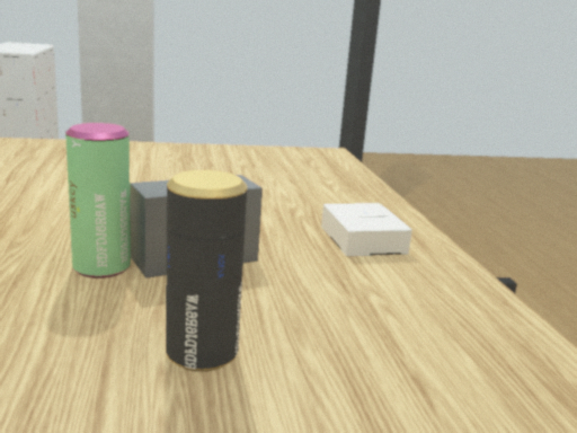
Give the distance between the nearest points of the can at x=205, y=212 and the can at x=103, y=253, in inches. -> roughly 4.9 inches
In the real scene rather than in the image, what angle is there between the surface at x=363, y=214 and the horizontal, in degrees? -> roughly 0°
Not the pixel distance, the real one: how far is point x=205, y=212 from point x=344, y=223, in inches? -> roughly 11.5 inches
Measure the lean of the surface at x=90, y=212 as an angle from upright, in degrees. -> roughly 0°
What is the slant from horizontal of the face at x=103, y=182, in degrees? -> roughly 90°
